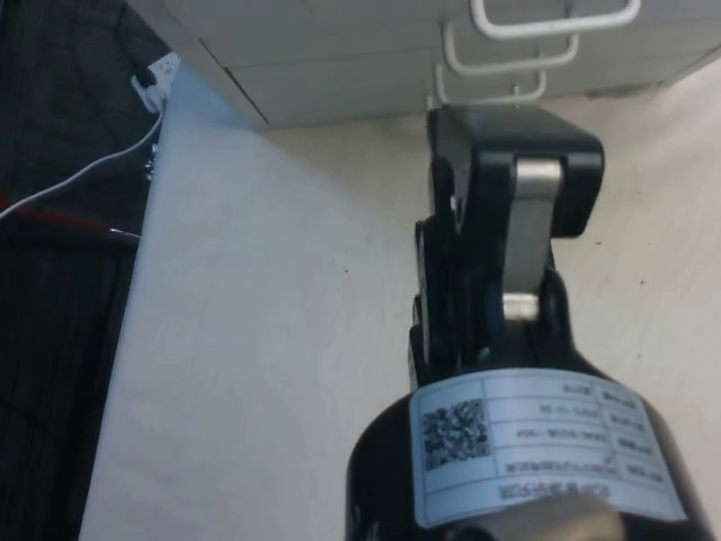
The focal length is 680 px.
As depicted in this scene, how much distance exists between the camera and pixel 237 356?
58.4 cm

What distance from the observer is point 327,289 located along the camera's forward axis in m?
0.580

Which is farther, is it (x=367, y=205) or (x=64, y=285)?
(x=64, y=285)

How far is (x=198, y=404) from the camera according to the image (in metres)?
0.586

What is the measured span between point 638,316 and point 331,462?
0.929ft

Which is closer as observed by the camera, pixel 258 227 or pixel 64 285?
pixel 258 227

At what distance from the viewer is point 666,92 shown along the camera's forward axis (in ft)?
1.853

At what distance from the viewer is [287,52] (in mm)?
380

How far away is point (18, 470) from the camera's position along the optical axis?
4.594ft

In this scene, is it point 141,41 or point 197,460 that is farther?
point 141,41

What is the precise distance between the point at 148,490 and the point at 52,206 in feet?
3.261

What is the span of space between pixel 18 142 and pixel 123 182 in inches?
9.43

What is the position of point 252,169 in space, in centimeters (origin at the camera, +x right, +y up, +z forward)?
(-9.3, 9.6, 58.2)

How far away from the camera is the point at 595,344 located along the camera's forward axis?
57.1 cm

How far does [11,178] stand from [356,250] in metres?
1.135

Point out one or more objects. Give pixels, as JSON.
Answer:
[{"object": "stacked handles", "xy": [507, 62]}]

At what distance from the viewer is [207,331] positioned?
585 millimetres

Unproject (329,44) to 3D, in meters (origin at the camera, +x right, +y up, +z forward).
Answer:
(-0.018, 0.129, 0.374)
